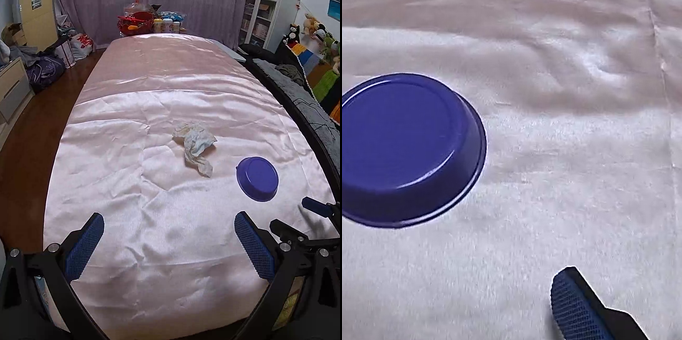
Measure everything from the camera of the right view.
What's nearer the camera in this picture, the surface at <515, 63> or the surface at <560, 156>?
the surface at <560, 156>
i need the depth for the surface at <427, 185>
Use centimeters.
approx. 13.9 cm
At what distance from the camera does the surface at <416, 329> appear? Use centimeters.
approx. 12.4 cm
